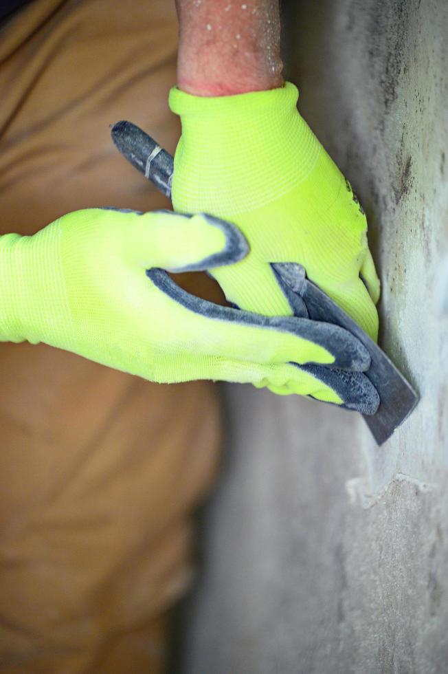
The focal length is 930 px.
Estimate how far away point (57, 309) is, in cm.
54.1
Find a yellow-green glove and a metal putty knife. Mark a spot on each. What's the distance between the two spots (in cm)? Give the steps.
Yellow-green glove: at (275, 201), depth ≈ 50.6 cm
Metal putty knife: at (298, 281), depth ≈ 52.7 cm
Offset in the image plane ≈ 4.5 cm
Depth offset = 52.7 − 50.6 = 2.1 cm
Straight-line distance = √(offset in the image plane² + depth offset²) = √(4.5² + 2.1²) = 5.0 cm
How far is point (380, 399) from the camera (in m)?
0.540
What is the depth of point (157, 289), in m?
0.514
